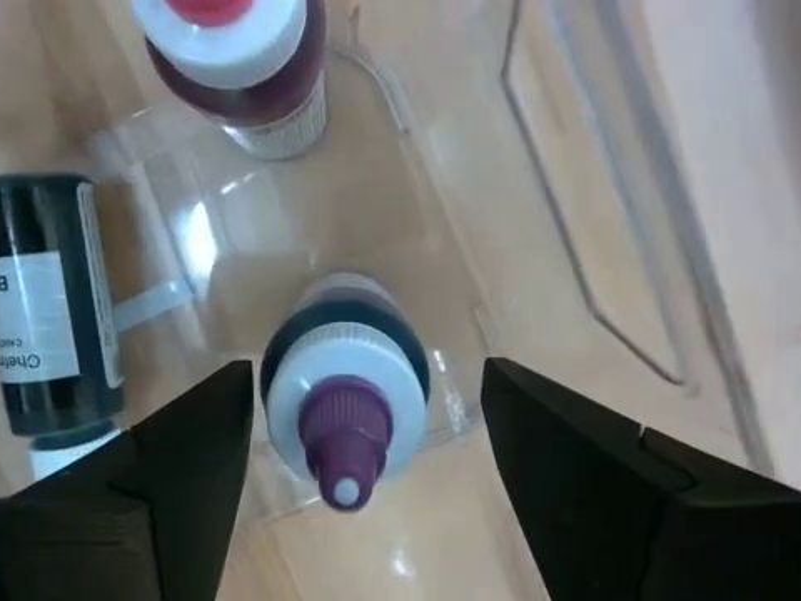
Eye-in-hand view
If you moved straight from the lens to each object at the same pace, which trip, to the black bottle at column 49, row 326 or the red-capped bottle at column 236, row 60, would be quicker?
the red-capped bottle
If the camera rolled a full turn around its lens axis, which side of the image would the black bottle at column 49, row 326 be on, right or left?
left
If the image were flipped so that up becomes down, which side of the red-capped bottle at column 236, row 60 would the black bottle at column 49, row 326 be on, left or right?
left
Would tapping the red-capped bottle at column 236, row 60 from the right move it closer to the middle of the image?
no
